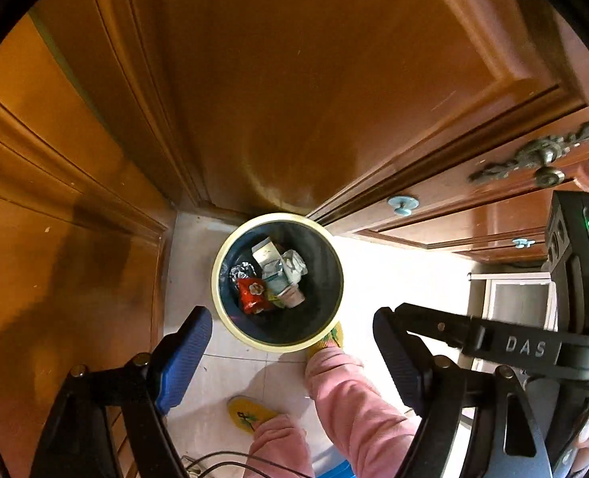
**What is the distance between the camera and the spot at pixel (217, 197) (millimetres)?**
408 mm

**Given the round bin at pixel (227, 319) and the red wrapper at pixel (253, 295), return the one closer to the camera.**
The round bin

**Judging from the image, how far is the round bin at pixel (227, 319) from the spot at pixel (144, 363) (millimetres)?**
318 mm

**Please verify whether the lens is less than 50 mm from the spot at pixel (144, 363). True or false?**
False

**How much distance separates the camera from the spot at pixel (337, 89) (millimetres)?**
129 mm

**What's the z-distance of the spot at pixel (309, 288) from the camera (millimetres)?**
559 mm

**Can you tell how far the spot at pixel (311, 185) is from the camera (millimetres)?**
300 mm

